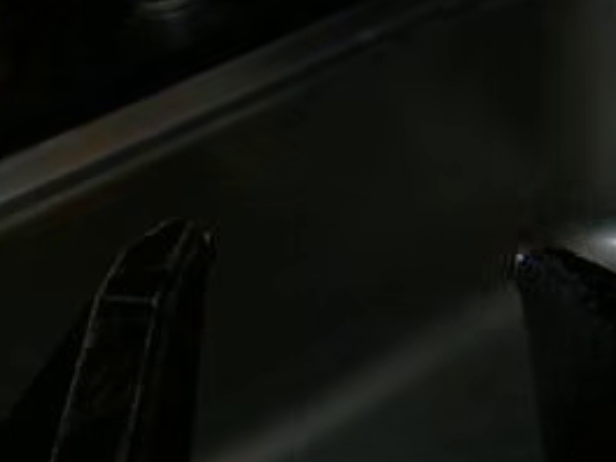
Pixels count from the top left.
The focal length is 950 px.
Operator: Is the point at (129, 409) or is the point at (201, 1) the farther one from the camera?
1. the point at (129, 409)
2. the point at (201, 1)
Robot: 2. the point at (201, 1)
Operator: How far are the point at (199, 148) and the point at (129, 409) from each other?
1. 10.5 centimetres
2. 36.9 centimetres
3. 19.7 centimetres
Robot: 2. 36.9 centimetres
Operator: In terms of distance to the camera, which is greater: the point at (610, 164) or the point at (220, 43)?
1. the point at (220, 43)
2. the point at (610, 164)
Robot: 2. the point at (610, 164)
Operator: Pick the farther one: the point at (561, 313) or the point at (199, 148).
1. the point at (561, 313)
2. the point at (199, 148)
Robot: 2. the point at (199, 148)
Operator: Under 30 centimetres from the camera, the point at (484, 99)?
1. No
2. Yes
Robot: 1. No
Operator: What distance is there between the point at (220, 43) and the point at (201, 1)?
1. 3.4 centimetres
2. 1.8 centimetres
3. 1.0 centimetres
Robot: 1. 3.4 centimetres
